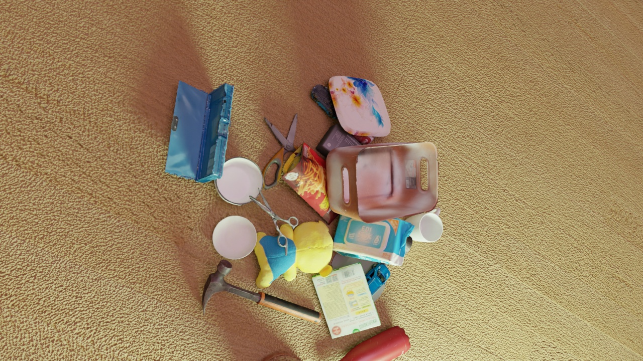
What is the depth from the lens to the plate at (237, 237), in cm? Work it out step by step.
Edges: (212, 237), (256, 237)
Real span across the view ≈ 10.7 cm
Apparent span = 256 - 212 = 44 px
Focal length ≈ 460 px
Depth = focal length * real span / apparent span = 460 * 10.7 / 44 = 111.9 cm
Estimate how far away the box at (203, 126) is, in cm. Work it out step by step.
Edges: (220, 85), (206, 182)
Real span across the view ≈ 22.3 cm
Apparent span = sqrt((220 - 206)^2 + (182 - 85)^2) = 98 px
Depth = focal length * real span / apparent span = 460 * 22.3 / 98 = 104.7 cm
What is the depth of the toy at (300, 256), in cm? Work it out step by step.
Edges: (254, 250), (332, 250)
Real span across the view ≈ 19.6 cm
Apparent span = 332 - 254 = 78 px
Depth = focal length * real span / apparent span = 460 * 19.6 / 78 = 115.6 cm
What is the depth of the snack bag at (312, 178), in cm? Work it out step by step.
Edges: (284, 163), (336, 215)
Real span across the view ≈ 19.3 cm
Apparent span = sqrt((336 - 284)^2 + (215 - 163)^2) = 74 px
Depth = focal length * real span / apparent span = 460 * 19.3 / 74 = 120.0 cm
